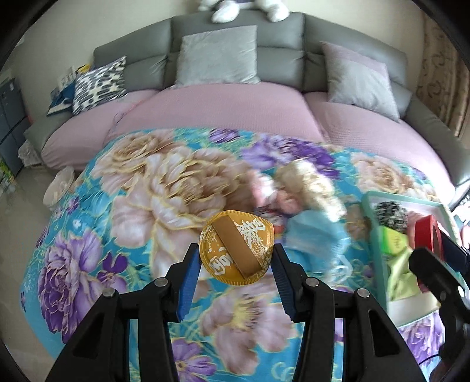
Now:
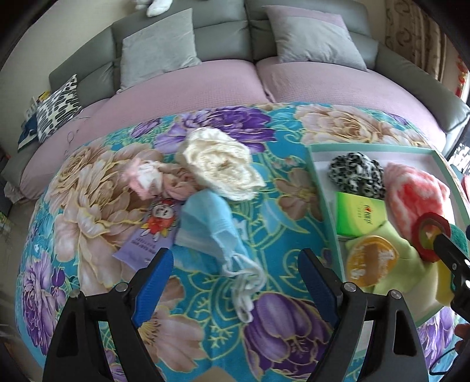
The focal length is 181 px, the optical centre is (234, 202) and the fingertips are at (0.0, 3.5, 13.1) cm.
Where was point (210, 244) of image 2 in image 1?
[322, 249]
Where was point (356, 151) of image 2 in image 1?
[394, 200]
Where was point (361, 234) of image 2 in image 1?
[394, 255]
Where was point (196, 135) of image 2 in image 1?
[301, 166]
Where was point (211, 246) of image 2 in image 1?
[323, 251]
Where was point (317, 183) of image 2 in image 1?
[371, 218]
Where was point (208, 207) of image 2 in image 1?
[328, 224]
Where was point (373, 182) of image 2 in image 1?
[402, 222]
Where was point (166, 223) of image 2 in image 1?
[277, 229]
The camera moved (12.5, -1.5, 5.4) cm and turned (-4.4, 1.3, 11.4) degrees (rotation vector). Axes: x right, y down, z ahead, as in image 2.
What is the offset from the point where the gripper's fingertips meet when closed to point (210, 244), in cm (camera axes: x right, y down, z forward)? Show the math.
In image 1: (322, 249)
Lens distortion: too large to triangulate
Estimated depth ≈ 14.4 cm
Right of the camera = (x − centre x) × depth ÷ focal length = (210 − 234) × 14.4 ÷ 181 = -1.9 cm
Down from the camera = (y − centre y) × depth ÷ focal length = (244 − 202) × 14.4 ÷ 181 = 3.3 cm
Offset = (right, down, depth) − fingertips = (-1.9, 3.3, 14.4) − (0.0, 3.5, 13.1) = (-1.9, -0.2, 1.3) cm
Between the fingers? maybe
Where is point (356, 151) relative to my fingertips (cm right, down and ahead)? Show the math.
In image 1: (394, 200)
Lens distortion: too large to triangulate
Estimated depth ≈ 19.6 cm
Right of the camera ≈ 16.4 cm
Down from the camera ≈ -6.9 cm
Offset = (right, down, depth) − fingertips = (16.4, -6.9, 19.6) − (0.0, 3.5, 13.1) = (16.4, -10.4, 6.5) cm
Between the fingers? no
